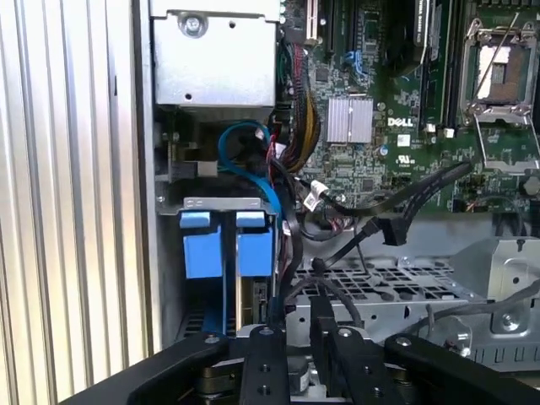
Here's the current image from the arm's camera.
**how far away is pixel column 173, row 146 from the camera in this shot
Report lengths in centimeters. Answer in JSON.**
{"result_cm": 20.3}

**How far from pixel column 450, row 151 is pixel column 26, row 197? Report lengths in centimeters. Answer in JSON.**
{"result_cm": 42.9}

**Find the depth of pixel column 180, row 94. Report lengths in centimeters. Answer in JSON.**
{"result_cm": 17.2}

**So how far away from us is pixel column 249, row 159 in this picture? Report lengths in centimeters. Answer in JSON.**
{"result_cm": 25.8}

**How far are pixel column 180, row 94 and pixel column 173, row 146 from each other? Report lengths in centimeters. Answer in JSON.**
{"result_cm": 4.0}

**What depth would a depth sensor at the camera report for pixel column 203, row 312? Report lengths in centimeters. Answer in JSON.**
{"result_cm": 29.8}

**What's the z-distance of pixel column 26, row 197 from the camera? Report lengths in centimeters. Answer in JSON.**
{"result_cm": 32.7}

